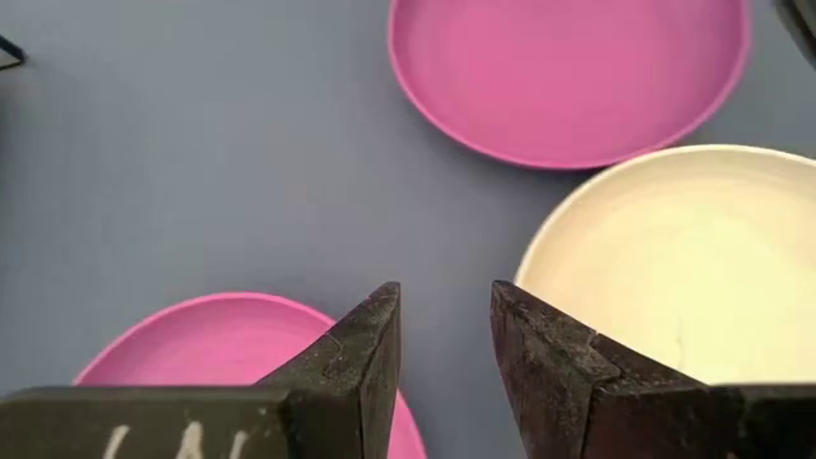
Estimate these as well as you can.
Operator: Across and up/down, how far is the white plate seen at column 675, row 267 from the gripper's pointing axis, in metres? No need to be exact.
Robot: Move 0.12 m right and 0.03 m down.
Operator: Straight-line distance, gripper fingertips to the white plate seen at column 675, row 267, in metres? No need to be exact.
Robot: 0.15 m in a straight line.
